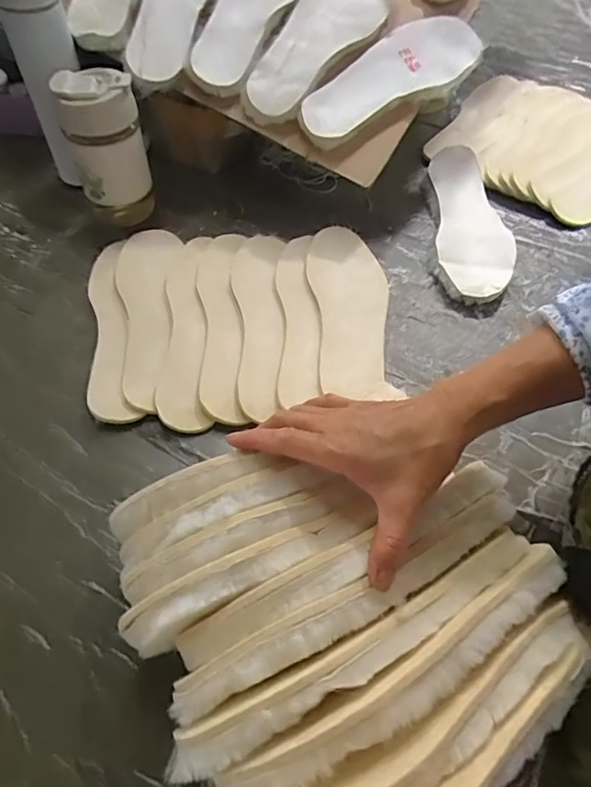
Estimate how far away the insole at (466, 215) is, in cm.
63.0
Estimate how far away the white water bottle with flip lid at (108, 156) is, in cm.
58.9
